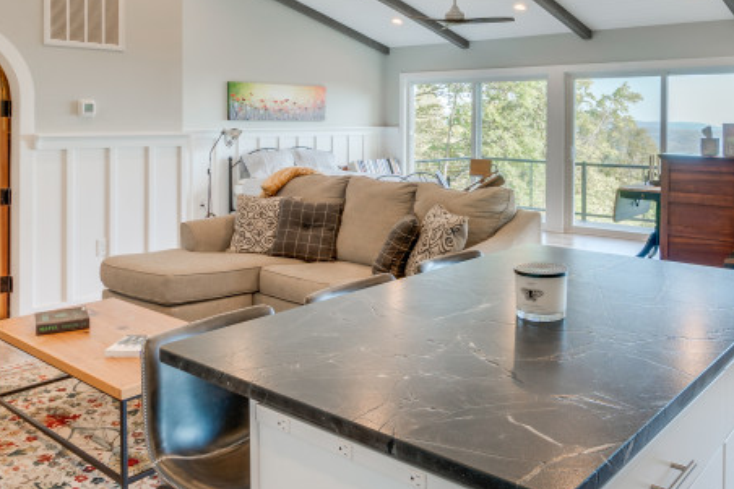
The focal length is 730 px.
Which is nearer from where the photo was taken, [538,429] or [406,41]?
[538,429]

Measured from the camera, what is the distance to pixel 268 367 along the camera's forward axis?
1485 millimetres

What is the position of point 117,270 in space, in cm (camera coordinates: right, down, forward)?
(-148, 13, 471)

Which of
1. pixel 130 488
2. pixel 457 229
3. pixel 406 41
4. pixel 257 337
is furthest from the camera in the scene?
pixel 406 41

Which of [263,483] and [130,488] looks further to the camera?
[130,488]

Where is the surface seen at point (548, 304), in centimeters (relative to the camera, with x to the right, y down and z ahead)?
(43, 14, 172)

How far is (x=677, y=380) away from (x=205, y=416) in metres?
1.24

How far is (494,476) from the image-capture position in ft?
3.30

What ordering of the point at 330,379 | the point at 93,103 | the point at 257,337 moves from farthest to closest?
the point at 93,103
the point at 257,337
the point at 330,379

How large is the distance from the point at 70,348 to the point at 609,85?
23.4ft

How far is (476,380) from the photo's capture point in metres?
1.38

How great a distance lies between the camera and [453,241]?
4.13 m

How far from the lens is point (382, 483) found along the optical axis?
1.23m

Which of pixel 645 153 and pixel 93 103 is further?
pixel 645 153

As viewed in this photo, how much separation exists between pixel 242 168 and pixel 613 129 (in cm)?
450

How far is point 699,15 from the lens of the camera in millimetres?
7341

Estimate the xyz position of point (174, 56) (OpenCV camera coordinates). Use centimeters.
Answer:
(-148, -149, 576)

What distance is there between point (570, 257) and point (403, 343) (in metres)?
1.21

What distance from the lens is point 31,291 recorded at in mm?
5306

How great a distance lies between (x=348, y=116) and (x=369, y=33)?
121cm

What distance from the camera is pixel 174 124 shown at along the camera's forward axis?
5.84 m

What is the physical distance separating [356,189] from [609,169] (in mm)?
4793

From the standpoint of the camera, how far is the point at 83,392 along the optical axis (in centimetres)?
398
